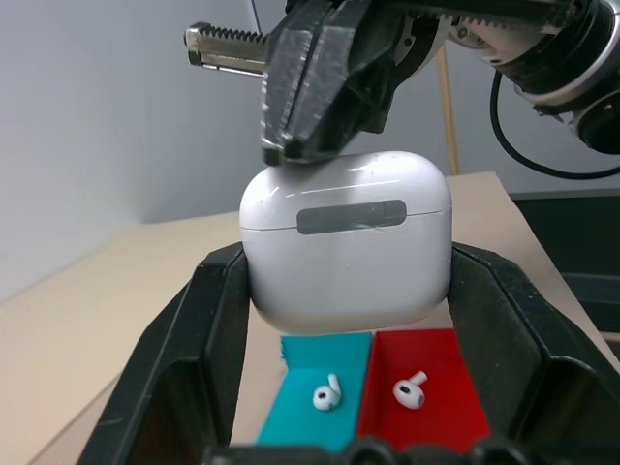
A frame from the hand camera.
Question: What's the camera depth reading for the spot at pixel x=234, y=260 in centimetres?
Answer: The camera sees the spot at pixel x=234, y=260 at a depth of 8.7cm.

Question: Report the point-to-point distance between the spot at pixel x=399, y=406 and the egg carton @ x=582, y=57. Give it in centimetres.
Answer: There isn't an egg carton in this view.

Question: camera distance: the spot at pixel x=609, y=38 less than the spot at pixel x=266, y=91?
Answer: Nope.

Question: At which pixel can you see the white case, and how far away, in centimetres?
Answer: x=345, y=241, 8.7cm

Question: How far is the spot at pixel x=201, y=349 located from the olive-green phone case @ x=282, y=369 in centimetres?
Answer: I don't see any olive-green phone case in this image.

